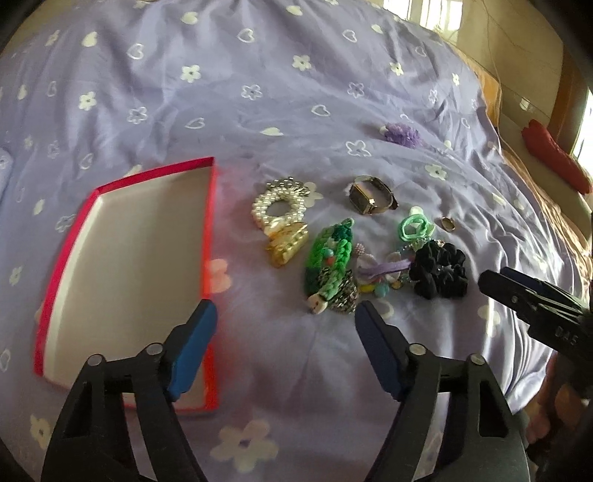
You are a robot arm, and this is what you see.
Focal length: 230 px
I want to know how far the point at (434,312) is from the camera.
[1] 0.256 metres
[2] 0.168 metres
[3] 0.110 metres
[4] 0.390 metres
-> 2
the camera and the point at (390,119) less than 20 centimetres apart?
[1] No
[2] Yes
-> 1
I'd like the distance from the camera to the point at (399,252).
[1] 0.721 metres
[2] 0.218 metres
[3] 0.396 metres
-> 2
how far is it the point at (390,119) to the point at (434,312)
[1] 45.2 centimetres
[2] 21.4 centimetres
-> 1
